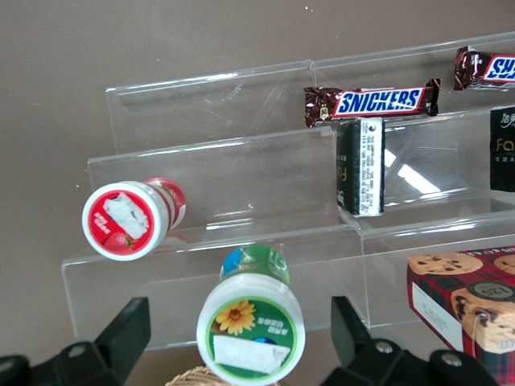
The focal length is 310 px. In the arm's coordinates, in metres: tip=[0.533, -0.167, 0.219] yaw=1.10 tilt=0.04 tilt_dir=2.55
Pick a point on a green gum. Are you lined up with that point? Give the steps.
Green gum: at (250, 328)
Where the gripper would land: (241, 299)
Error right in the image ≈ 0.005 m
Error up in the image ≈ -0.011 m
Image right, in the arm's axes = (cos(yaw), sin(yaw)) = (cos(1.10), sin(1.10)) = (0.454, 0.891)
Image up, in the arm's axes = (-sin(yaw), cos(yaw)) = (-0.891, 0.454)
Move = error right × image right + error up × image up = 0.005 × (0.454, 0.891) + (-0.011) × (-0.891, 0.454) = (0.012, -0.001) m
Target = tip + move = (0.533, -0.167) + (0.012, -0.001) = (0.545, -0.168) m
Distance to move = √(0.012² + (-0.001)²) = 0.012 m
Lined up (within 0.02 m)? 0.012 < 0.02, so yes
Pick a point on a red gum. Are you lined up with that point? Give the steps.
Red gum: at (128, 219)
Where the gripper would land: (241, 299)
Error right in the image ≈ -0.079 m
Error up in the image ≈ 0.033 m
Image right, in the arm's axes = (cos(yaw), sin(yaw)) = (cos(1.10), sin(1.10)) = (0.454, 0.891)
Image up, in the arm's axes = (-sin(yaw), cos(yaw)) = (-0.891, 0.454)
Move = error right × image right + error up × image up = -0.079 × (0.454, 0.891) + 0.033 × (-0.891, 0.454) = (-0.065, -0.055) m
Target = tip + move = (0.533, -0.167) + (-0.065, -0.055) = (0.468, -0.222) m
Distance to move = √((-0.065)² + (-0.055)²) = 0.085 m
Lined up (within 0.02 m)? 0.085 ≥ 0.02, so no
